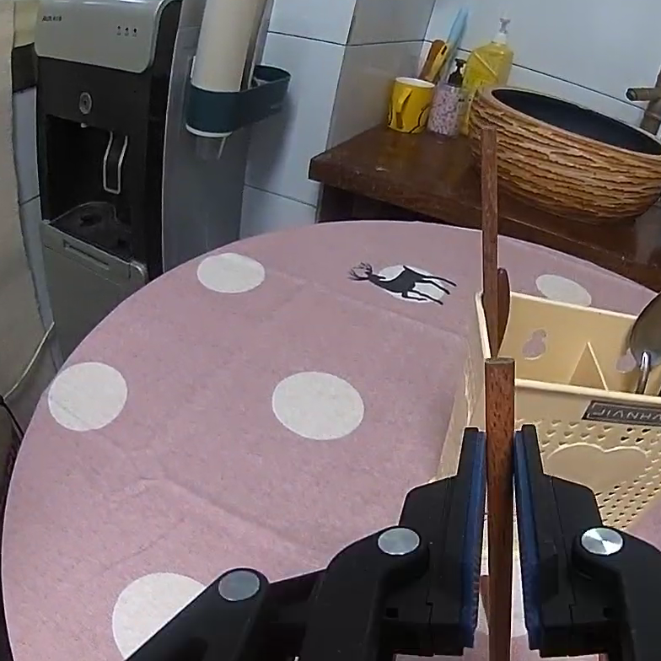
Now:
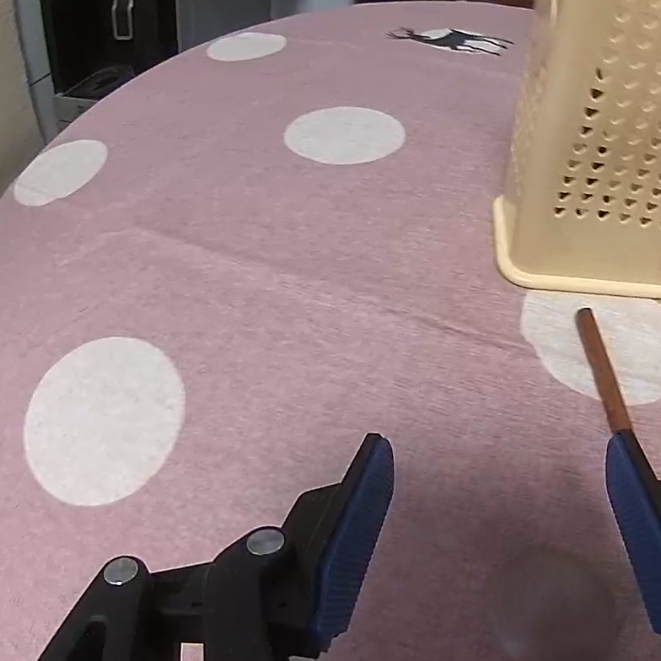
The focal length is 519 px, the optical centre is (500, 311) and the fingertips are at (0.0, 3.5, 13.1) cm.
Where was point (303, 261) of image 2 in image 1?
[297, 531]
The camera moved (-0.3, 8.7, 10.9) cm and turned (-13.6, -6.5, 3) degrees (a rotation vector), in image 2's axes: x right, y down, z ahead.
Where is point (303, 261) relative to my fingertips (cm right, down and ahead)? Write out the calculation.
In image 1: (297, 531)
Lens distortion: too large to triangulate
Depth by eye ≈ 20.0 cm
Right of the camera ≈ -8.1 cm
Down from the camera ≈ -2.0 cm
From the fingertips = (right, down, depth) − fingertips = (-8.1, -2.0, 20.0) − (0.0, 3.5, 13.1) = (-8.1, -5.5, 6.9) cm
Between the fingers? no
